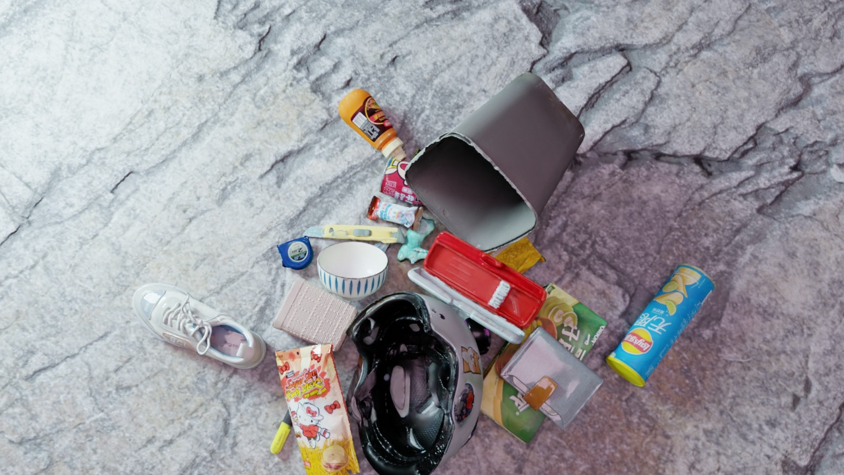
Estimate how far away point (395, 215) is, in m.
1.03
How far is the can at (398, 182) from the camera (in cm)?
104.7
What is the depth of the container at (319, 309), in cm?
98.7
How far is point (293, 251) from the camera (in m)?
1.03
